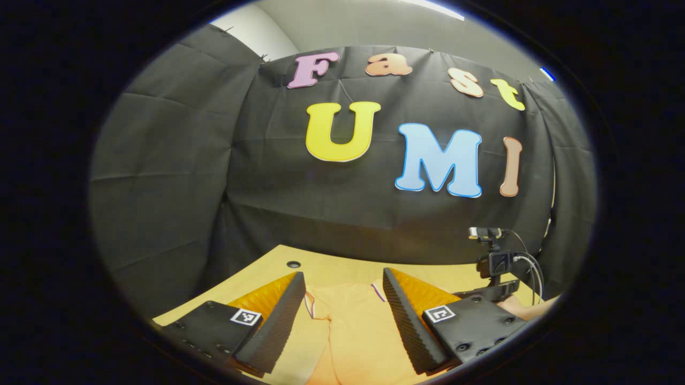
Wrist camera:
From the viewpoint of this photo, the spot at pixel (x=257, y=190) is 83.5 centimeters away.
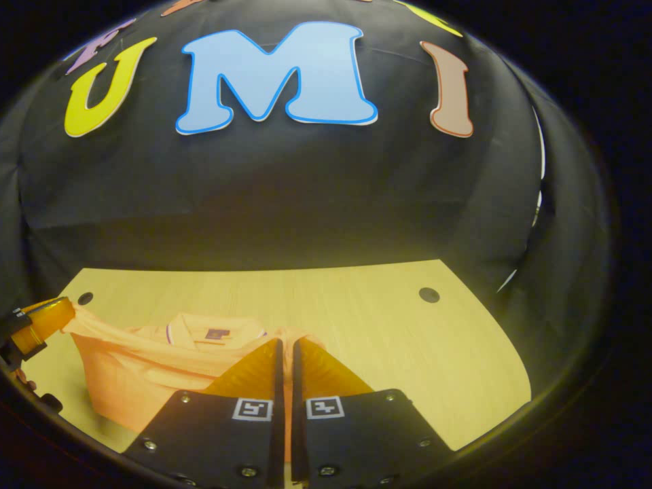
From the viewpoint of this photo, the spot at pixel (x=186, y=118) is 25.8 centimeters away.
